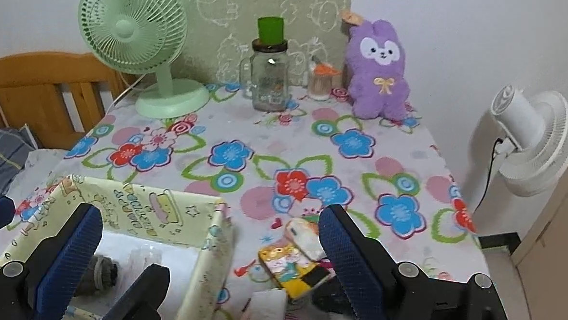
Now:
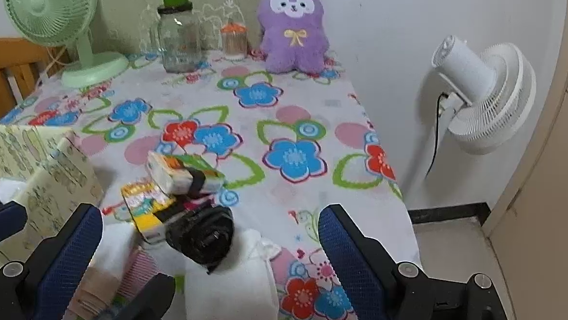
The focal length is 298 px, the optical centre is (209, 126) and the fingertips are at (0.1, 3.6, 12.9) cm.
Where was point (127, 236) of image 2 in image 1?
[281, 303]
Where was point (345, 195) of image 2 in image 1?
[441, 248]
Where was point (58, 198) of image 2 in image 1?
[215, 275]
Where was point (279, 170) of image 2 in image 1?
[390, 227]
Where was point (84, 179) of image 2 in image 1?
[227, 247]
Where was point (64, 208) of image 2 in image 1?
[216, 281]
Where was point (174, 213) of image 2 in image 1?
[320, 277]
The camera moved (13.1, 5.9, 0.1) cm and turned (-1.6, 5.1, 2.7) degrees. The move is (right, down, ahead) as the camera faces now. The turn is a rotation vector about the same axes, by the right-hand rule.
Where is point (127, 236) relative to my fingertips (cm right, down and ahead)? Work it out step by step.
In image 1: (281, 303)
Lens distortion: too large to triangulate
Depth ≈ 25.2 cm
Right of the camera ≈ -7.5 cm
Down from the camera ≈ 10.0 cm
Offset = (right, down, depth) − fingertips = (-7.5, 10.0, 25.2) − (0.1, 3.6, 12.9) = (-7.6, 6.4, 12.3) cm
Would the fingertips close on that exact spot? no
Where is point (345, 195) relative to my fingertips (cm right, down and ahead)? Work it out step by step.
In image 1: (441, 248)
Lens distortion: too large to triangulate
Depth ≈ 29.9 cm
Right of the camera ≈ 15.1 cm
Down from the camera ≈ 7.6 cm
Offset = (right, down, depth) − fingertips = (15.1, 7.6, 29.9) − (0.1, 3.6, 12.9) = (15.0, 4.0, 17.0) cm
Would the fingertips close on that exact spot? no
